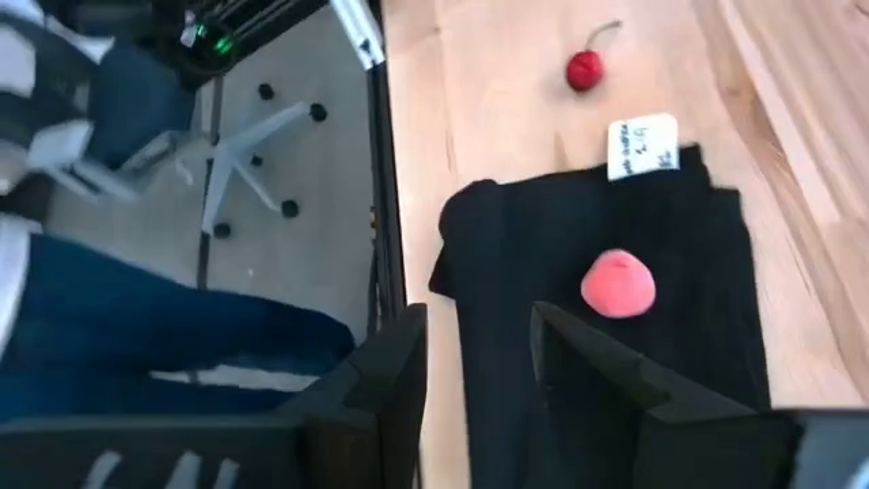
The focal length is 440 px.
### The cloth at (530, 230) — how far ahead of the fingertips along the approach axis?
13.6cm

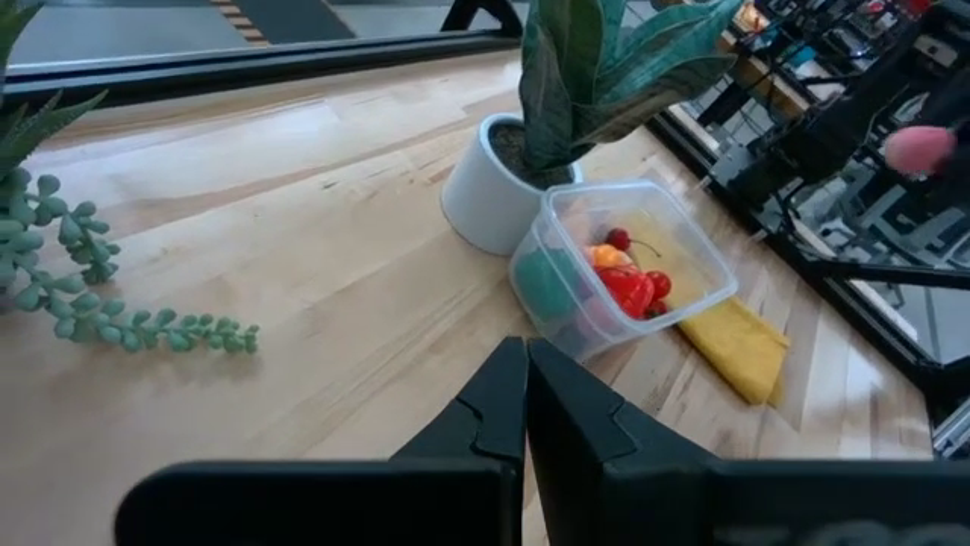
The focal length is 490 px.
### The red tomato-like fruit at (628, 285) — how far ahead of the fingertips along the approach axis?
26.2cm

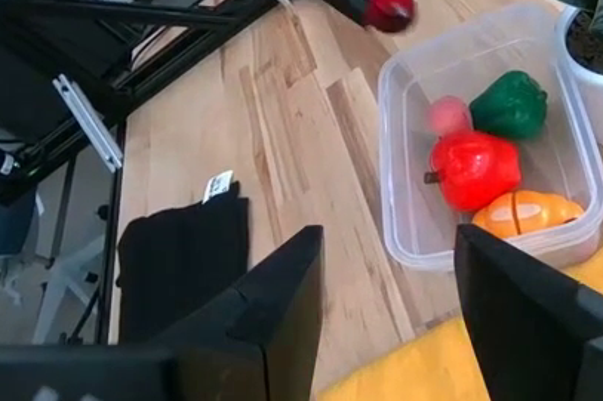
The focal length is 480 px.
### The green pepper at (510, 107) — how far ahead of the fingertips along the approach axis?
23.5cm

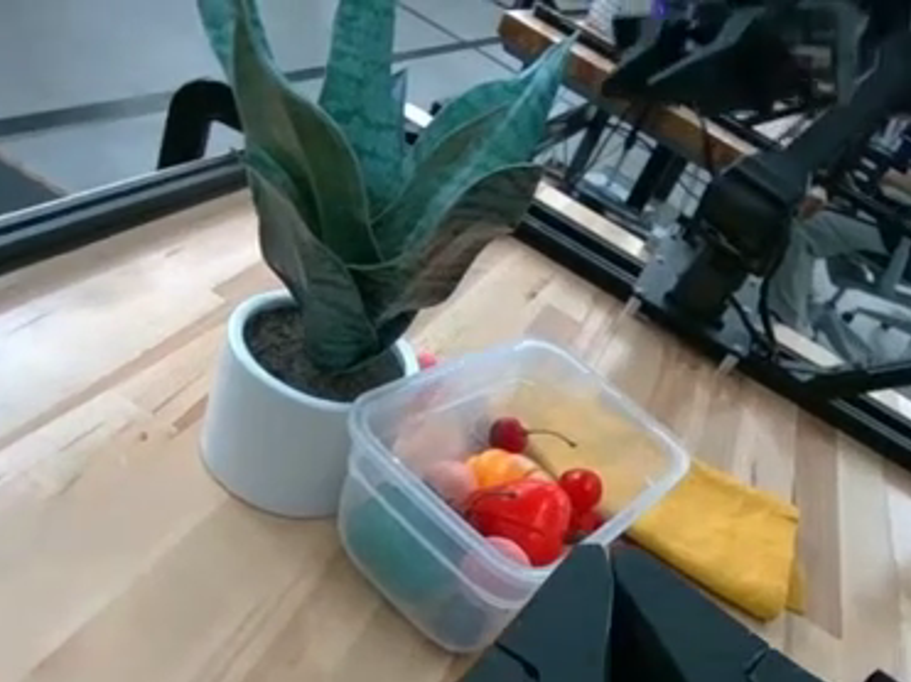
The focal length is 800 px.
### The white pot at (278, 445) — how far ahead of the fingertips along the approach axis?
25.2cm

